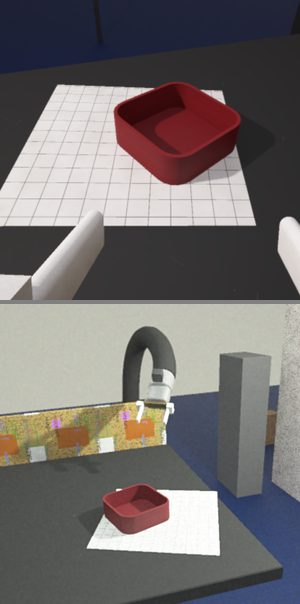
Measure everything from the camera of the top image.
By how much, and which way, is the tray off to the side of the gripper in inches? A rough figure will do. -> 1 inch to the left or so.
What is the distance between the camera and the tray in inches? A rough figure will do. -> Close to 17 inches.
